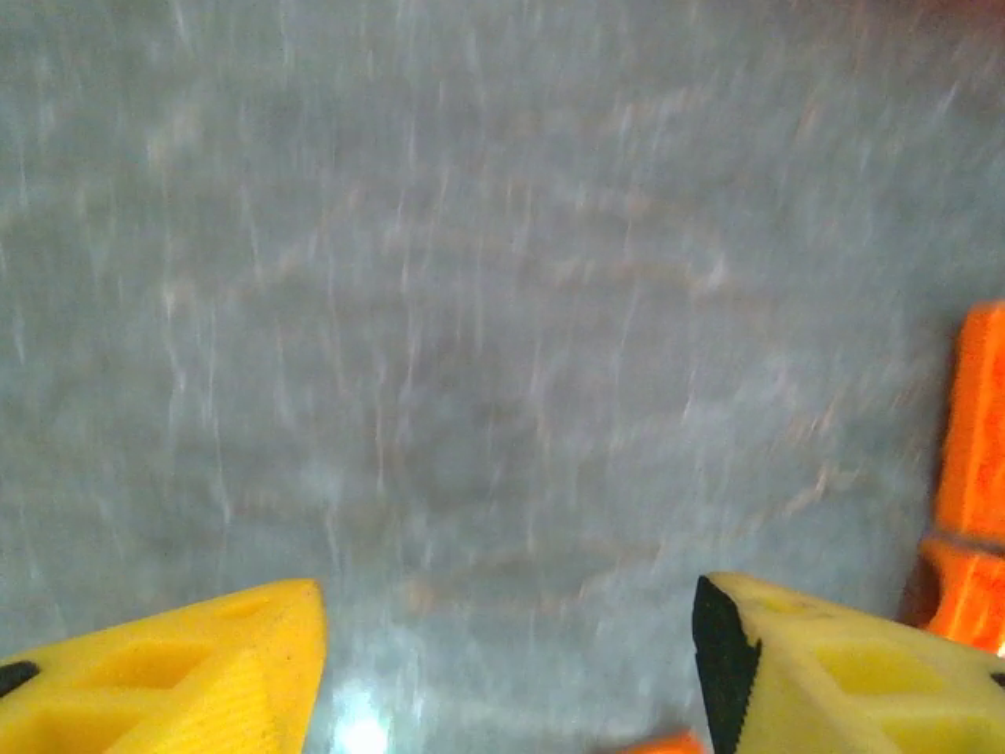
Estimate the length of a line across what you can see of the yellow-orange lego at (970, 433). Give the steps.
Actual span: about 6.5 cm
Endpoints: (970, 311), (970, 538)
Span in pixels = 538 - 311 = 227 px
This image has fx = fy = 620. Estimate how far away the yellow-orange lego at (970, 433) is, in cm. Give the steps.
Distance = focal length * actual span / span in pixels = 620 * 6.5 / 227 = 17.8 cm
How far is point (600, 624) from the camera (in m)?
0.177
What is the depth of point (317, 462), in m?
0.171
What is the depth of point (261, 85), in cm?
17.0
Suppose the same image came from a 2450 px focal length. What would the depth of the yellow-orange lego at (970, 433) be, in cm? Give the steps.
Distance = focal length * actual span / span in pixels = 2450 * 6.5 / 227 = 70.2 cm
